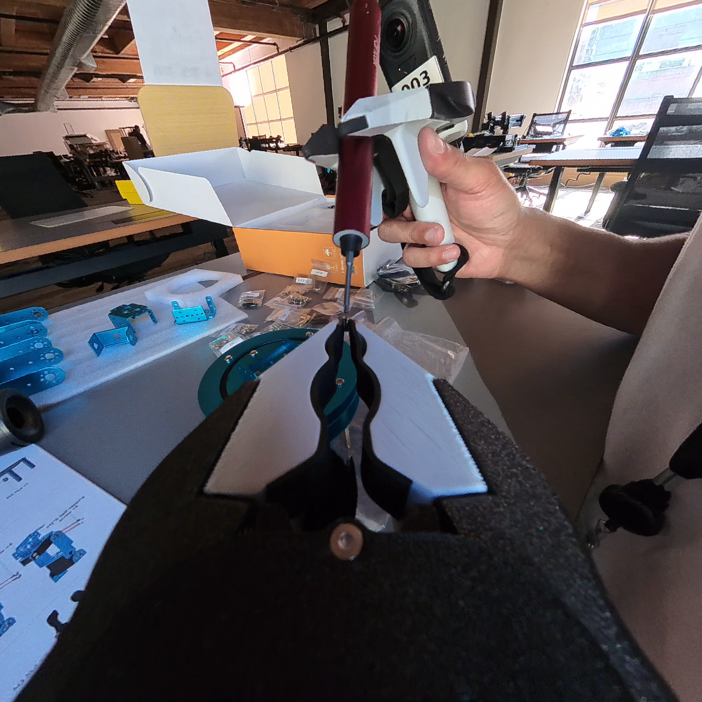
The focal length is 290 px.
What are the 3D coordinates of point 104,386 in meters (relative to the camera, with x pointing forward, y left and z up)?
(0.343, 0.287, -0.042)

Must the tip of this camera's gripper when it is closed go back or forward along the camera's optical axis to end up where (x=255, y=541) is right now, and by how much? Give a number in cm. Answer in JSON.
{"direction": "back", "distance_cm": 10.1}

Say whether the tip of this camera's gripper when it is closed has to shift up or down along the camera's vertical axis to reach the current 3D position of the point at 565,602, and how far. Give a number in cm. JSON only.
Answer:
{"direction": "down", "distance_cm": 5.5}

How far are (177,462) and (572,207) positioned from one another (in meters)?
4.822

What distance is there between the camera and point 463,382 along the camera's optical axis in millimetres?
308

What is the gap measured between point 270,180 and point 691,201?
206.0cm

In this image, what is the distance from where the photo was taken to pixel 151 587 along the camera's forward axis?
0.151 ft

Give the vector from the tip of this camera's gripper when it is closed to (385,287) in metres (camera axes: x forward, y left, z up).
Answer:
(0.335, -0.057, 0.091)

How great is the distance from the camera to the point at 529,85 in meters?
4.789

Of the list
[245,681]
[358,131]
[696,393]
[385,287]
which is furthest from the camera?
[385,287]

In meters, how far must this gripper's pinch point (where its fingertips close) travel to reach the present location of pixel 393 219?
0.148

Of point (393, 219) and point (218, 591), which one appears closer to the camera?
point (218, 591)

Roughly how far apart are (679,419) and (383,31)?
1.076ft

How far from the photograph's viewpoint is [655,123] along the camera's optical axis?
1.400m

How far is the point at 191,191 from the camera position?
1.890 ft

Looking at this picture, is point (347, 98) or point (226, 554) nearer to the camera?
point (226, 554)

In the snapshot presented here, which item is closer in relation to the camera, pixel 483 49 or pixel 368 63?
pixel 368 63

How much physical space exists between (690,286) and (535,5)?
699.9cm

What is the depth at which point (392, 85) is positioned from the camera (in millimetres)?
241

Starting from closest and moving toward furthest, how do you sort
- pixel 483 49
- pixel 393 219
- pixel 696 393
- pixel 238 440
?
pixel 238 440, pixel 696 393, pixel 393 219, pixel 483 49

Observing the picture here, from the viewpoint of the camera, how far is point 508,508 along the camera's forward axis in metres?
0.061

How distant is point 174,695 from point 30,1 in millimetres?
7942

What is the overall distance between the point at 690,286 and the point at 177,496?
0.952ft

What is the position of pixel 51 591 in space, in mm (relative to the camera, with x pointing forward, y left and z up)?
(184, 187, -151)

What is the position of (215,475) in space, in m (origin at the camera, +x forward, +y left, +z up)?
(0.066, 0.031, -0.028)

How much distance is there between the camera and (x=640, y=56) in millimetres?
3952

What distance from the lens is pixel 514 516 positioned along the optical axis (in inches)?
2.33
